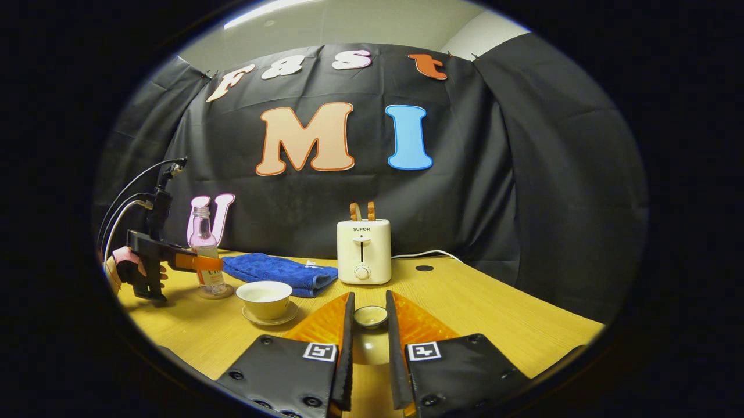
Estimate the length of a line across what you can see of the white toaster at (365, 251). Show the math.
Real span ≈ 12.8 cm
Edge pixels: (337, 251), (390, 251)
Span in the image = 390 - 337 = 53 px
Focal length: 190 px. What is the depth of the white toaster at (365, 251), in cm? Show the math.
Depth = focal length * real span / span in the image = 190 * 12.8 / 53 = 45.9 cm
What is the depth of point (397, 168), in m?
0.67
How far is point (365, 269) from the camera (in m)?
0.41
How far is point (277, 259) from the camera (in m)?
0.55
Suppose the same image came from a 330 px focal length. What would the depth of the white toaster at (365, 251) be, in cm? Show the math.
Depth = focal length * real span / span in the image = 330 * 12.8 / 53 = 79.7 cm
